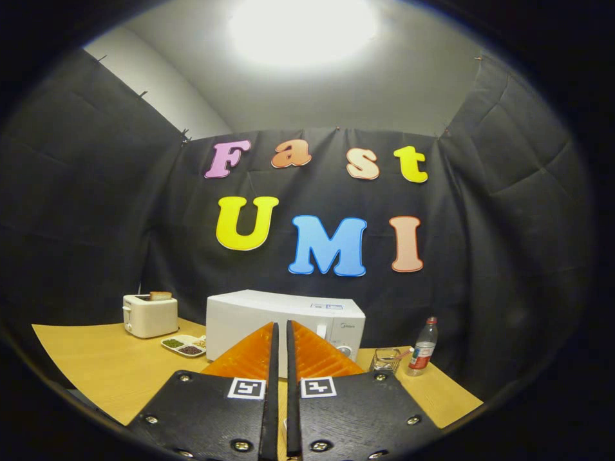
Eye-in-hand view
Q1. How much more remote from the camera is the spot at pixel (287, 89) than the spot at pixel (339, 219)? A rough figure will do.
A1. 0.79m

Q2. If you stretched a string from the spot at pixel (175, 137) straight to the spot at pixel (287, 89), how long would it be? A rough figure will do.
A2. 1.34m

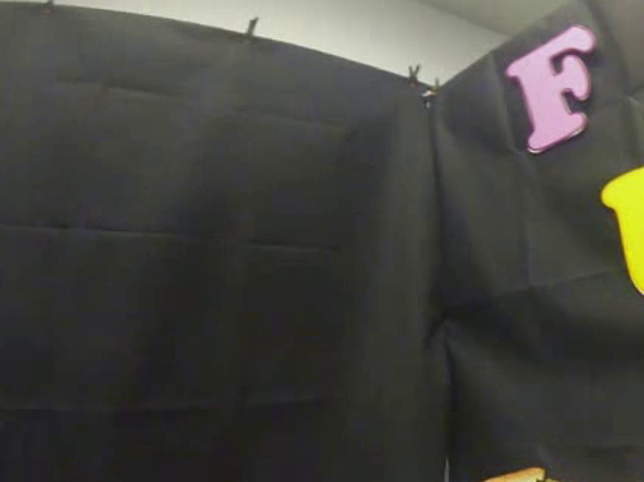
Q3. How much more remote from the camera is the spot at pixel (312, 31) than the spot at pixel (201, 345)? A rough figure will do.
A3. 0.94m

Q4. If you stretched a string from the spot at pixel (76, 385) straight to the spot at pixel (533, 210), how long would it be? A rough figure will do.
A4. 0.99m

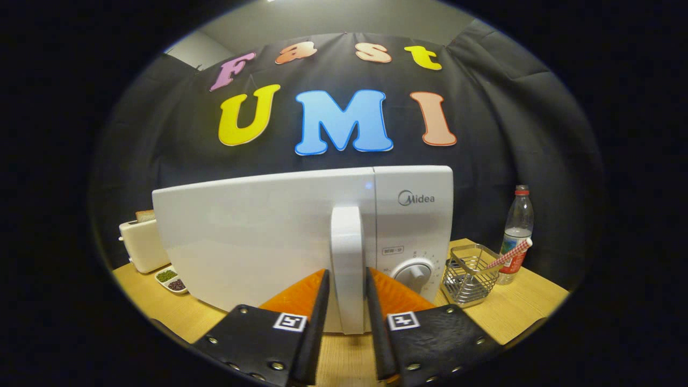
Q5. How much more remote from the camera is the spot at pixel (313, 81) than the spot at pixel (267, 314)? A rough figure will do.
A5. 0.49m

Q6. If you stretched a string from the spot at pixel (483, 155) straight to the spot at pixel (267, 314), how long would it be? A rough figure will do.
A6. 0.80m

